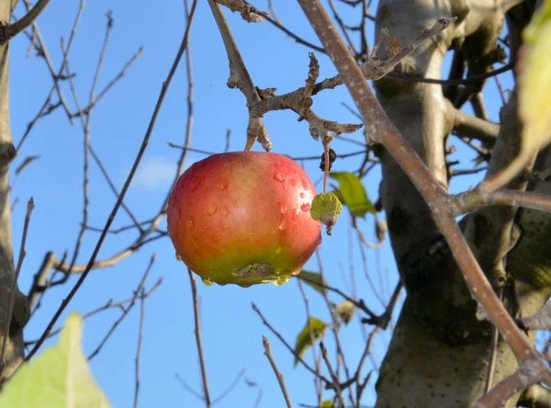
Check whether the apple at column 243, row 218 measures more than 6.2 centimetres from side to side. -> yes
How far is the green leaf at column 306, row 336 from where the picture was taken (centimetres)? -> 82.6 centimetres
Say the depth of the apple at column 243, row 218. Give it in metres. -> 0.476 metres
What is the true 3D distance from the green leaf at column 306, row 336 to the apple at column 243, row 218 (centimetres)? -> 36.9 centimetres
